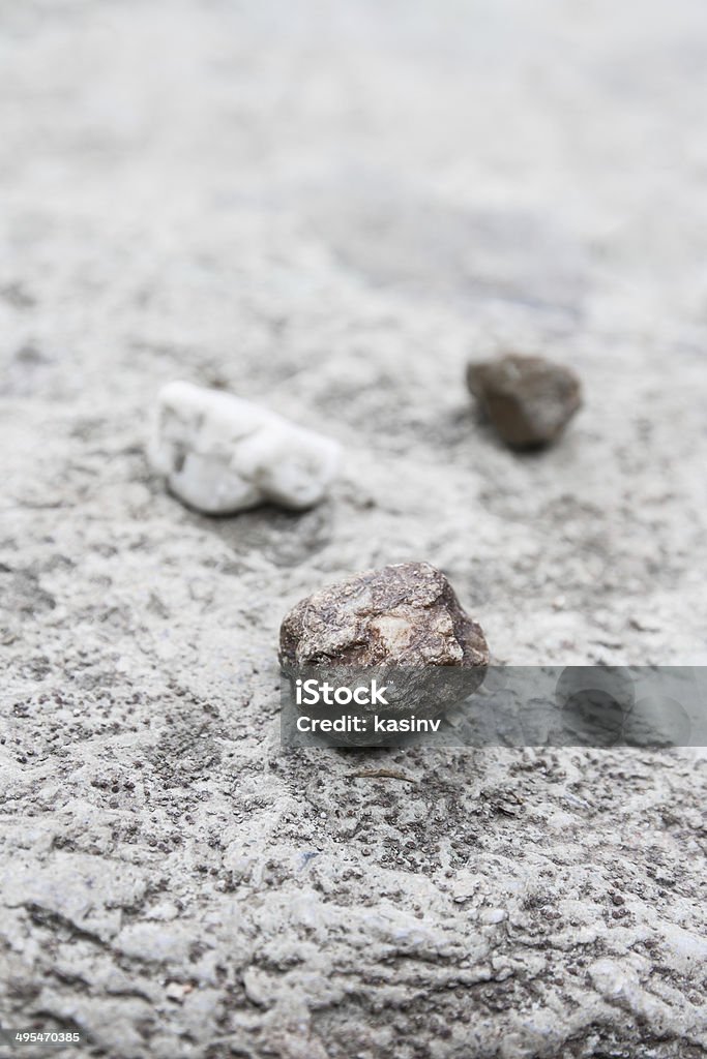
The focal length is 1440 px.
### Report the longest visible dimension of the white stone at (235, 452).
about 0.04 metres

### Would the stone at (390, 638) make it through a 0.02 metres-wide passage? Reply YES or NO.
NO

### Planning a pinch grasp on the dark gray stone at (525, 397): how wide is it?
about 0.03 metres

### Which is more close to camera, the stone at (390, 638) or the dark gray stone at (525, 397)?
the stone

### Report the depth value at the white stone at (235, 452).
about 0.33 metres

